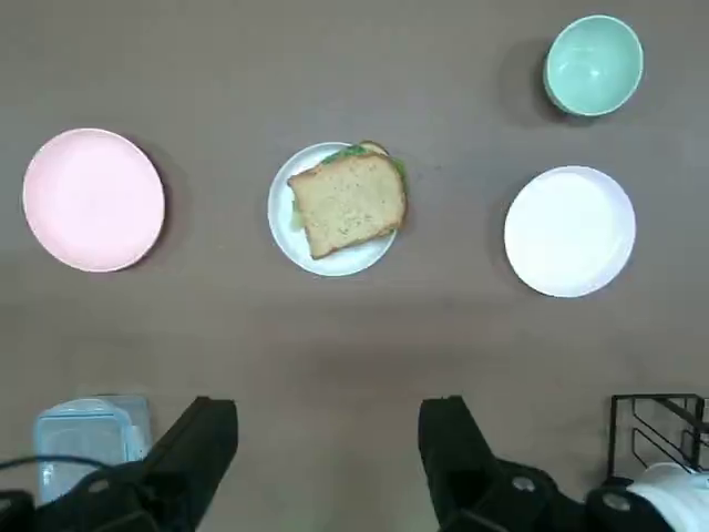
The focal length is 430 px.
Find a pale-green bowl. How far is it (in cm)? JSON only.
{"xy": [594, 64], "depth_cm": 57.2}
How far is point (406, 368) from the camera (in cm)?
64.6
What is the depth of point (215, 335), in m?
0.645
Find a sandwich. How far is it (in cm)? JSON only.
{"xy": [346, 204], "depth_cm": 54.1}
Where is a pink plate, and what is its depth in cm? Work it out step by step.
Location: (93, 200)
Opposite edges: (22, 200), (165, 200)
Size in the image = 165 - 22 = 143 px
Actual size ≈ 19.8 cm
Depth = focal length * actual size / size in the image = 430 * 19.8 / 143 = 59.5 cm
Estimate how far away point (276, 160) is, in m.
0.610
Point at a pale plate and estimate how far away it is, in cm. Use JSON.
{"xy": [571, 231], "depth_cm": 61.2}
